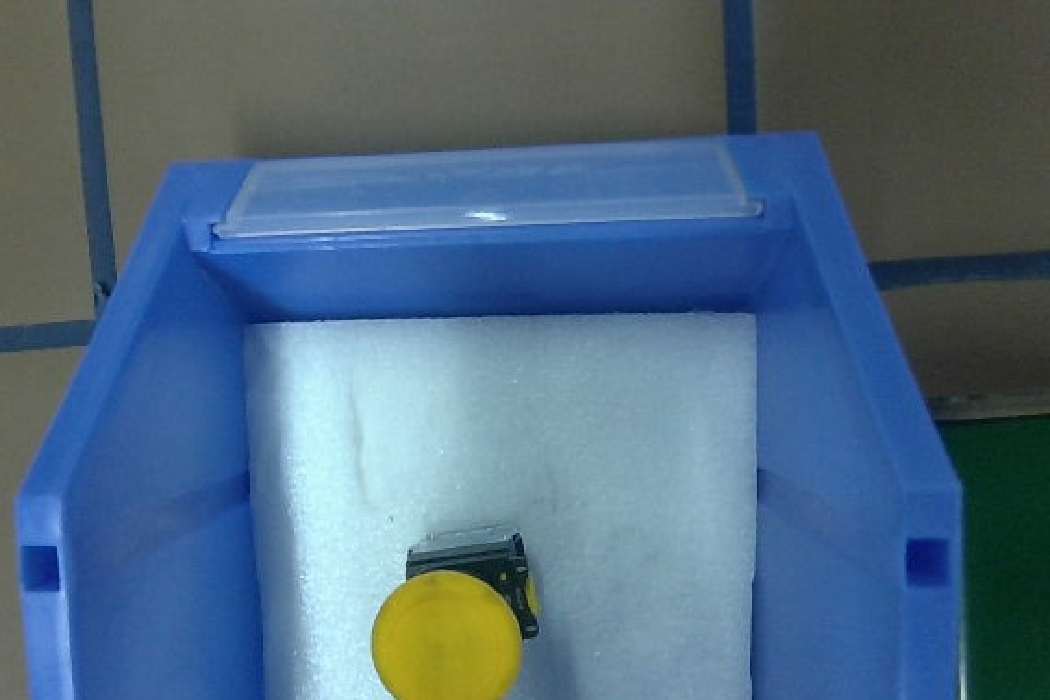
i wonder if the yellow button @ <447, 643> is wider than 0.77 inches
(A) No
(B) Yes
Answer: B
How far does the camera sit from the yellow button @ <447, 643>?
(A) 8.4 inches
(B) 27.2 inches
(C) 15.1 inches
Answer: A
